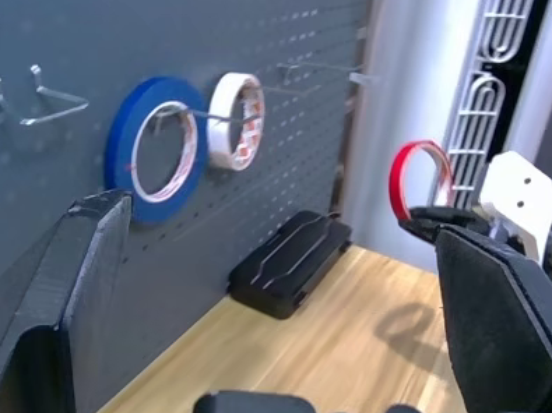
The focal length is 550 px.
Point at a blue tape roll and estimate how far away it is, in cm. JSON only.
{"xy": [157, 95], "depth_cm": 40.3}
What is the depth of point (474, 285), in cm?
10.5
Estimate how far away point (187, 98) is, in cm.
43.5
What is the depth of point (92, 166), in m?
0.370
